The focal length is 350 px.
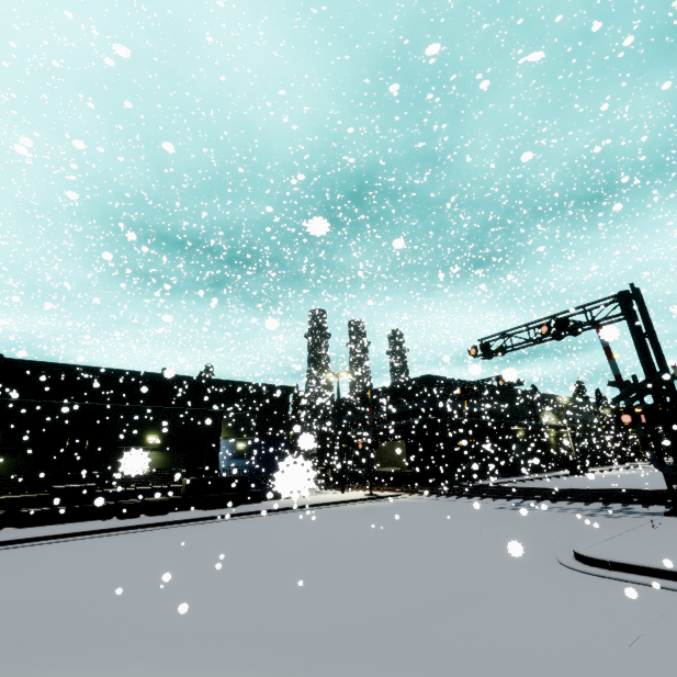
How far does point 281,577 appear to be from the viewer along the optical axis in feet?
27.5

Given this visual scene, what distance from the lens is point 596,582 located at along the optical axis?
7181mm

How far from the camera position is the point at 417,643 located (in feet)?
16.6

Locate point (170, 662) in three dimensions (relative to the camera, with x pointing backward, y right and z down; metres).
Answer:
(-4.85, -2.35, 4.57)

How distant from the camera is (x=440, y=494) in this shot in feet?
77.5

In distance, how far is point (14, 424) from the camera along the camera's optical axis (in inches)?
768

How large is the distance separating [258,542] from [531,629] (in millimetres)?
9621

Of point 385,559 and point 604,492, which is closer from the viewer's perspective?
point 385,559

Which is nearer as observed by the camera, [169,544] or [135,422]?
[169,544]

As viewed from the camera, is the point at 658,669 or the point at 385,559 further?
the point at 385,559

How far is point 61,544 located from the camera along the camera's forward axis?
44.8 ft

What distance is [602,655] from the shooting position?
4.55 metres

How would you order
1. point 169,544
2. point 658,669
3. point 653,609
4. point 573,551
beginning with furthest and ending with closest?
point 169,544, point 573,551, point 653,609, point 658,669

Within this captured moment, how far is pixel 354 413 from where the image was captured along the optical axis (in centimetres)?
4654

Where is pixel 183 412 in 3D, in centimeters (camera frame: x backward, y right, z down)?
(-2483, -1097, 540)

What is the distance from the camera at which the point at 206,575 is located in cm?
881

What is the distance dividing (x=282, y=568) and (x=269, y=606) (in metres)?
2.59

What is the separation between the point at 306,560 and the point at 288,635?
467cm

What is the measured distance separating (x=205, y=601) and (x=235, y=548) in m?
5.06

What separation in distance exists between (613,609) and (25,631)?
10.1m

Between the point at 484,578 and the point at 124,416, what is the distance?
2273 cm

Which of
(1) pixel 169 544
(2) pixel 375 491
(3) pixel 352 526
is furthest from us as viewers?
(2) pixel 375 491

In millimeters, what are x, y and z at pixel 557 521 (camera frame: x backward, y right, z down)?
(-13846, 8722, 7377)
